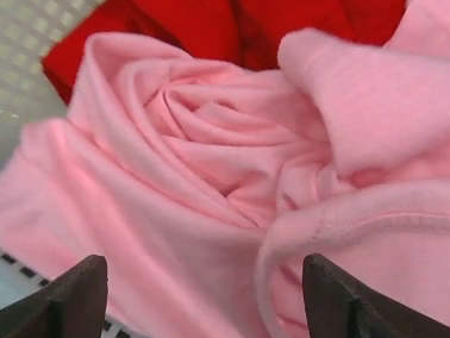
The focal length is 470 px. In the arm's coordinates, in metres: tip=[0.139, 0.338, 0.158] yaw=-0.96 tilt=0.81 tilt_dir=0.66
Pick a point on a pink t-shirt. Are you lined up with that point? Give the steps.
Pink t-shirt: at (212, 161)
Where the gripper would land if lowered straight down: (209, 248)
Offset right in the image ≈ 0.000 m
Offset up in the image ≈ 0.034 m
Image right, in the arm's axes = (cos(yaw), sin(yaw)) = (cos(-0.96), sin(-0.96)) = (0.574, -0.819)
Image up, in the arm's axes = (-sin(yaw), cos(yaw)) = (0.819, 0.574)
Move = offset right * image right + offset up * image up = 0.000 * (0.574, -0.819) + 0.034 * (0.819, 0.574) = (0.028, 0.020) m
Goal = tip + move = (0.139, 0.338) + (0.028, 0.020) = (0.167, 0.358) m
Distance to move = sqrt(0.028^2 + 0.020^2) = 0.034 m
Lined up (within 0.02 m)? 0.034 >= 0.02, so no
